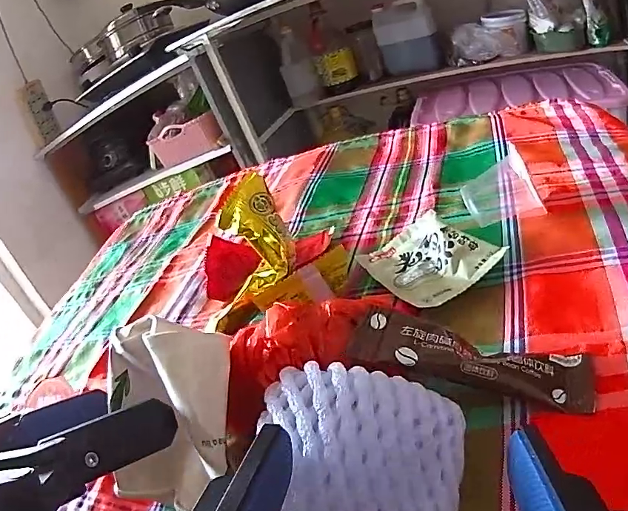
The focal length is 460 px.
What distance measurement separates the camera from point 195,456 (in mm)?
164

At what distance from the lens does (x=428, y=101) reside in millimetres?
1132

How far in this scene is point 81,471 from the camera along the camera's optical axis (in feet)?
0.395

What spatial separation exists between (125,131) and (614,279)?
4.671ft

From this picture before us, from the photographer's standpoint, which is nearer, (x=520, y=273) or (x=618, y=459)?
(x=618, y=459)

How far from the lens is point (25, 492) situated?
0.301 ft

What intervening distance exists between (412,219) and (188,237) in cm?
23.8

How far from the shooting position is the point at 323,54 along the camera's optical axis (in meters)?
1.199

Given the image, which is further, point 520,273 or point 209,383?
point 520,273

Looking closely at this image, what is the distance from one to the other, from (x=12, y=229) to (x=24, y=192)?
122 mm

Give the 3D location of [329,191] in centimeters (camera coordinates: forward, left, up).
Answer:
(37.4, -1.2, 5.2)

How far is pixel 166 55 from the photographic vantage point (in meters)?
1.072

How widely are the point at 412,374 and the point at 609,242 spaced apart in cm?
13.3

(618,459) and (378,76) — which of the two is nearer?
(618,459)

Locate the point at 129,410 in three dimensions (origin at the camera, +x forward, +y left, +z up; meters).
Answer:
(0.144, 0.066, -0.051)

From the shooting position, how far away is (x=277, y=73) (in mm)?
1298

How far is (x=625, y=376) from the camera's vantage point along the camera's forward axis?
13.7cm

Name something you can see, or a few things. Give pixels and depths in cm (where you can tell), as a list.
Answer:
- white foam net (375, 452)
- brown coffee sachet (472, 362): 14.8 cm
- clear cup (496, 190)
- white-green packet (435, 261): 23.9 cm
